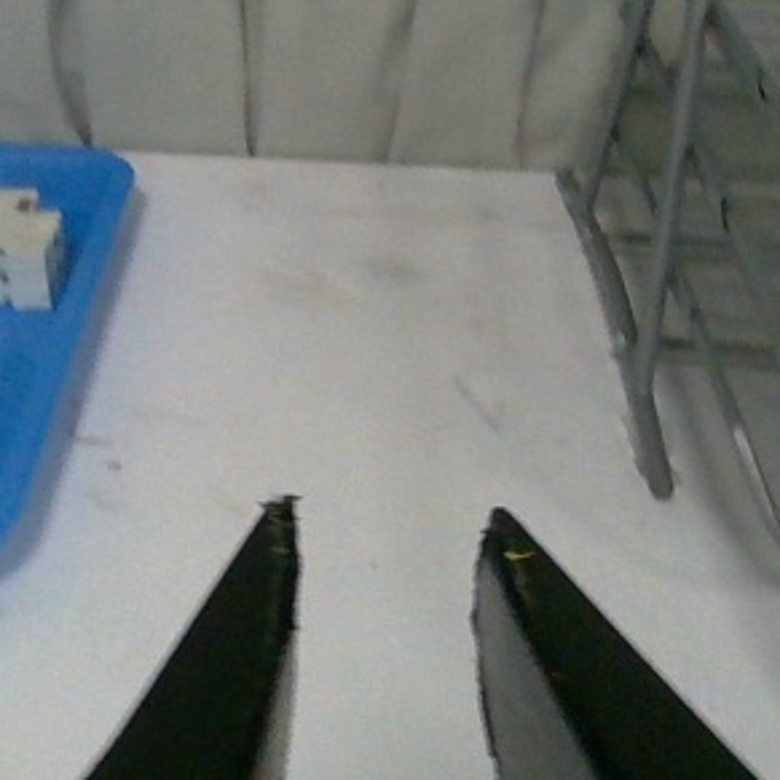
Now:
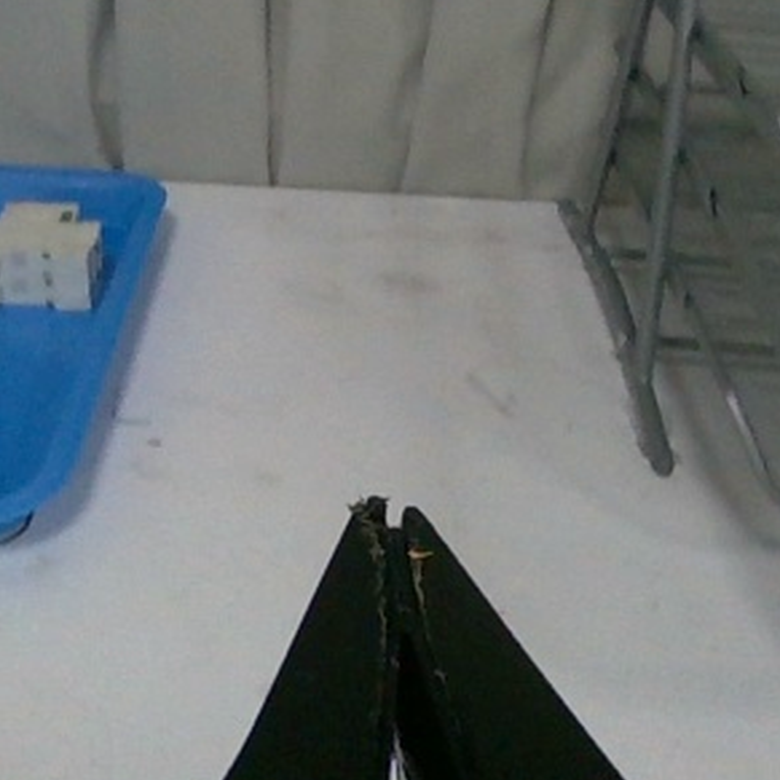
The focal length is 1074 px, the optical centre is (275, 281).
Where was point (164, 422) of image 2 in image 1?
[127, 441]
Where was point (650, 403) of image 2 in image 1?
[649, 415]
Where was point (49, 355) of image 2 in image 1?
[5, 362]
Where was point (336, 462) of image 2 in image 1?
[312, 487]
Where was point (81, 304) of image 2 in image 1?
[41, 302]
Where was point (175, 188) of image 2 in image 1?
[146, 163]
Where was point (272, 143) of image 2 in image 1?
[249, 111]
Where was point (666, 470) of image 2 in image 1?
[665, 493]
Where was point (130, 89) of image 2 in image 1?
[93, 59]
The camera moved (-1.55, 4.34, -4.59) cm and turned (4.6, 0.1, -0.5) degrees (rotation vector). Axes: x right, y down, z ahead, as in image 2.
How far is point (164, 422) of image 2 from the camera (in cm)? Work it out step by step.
Same point in image 1: (127, 441)
Lens distortion: small
Without the rotation = (127, 441) rotated by (-4.6, -0.1, 0.5) degrees = (121, 529)
Shift in y = 529 − 422 = 107 px
Pixels from centre = 529 − 281 = 248 px
Depth = (focal length × move down − pixels from centre × move ahead) ÷ shift = (1074 × 4.34 − 248 × (-4.59)) ÷ 107 = (4661.16 − (-1138.32)) ÷ 107 = 5799.48 ÷ 107 = 54.2 cm
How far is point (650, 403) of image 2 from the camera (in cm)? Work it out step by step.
Same point in image 1: (649, 415)
Lens distortion: small
Without the rotation = (649, 415) rotated by (-4.6, -0.1, 0.5) degrees = (650, 507)
Shift in y = 507 − 403 = 104 px
Pixels from centre = 507 − 281 = 226 px
Depth = (focal length × move down − pixels from centre × move ahead) ÷ shift = (1074 × 4.34 − 226 × (-4.59)) ÷ 104 = (4661.16 − (-1037.34)) ÷ 104 = 5698.5 ÷ 104 = 54.8 cm
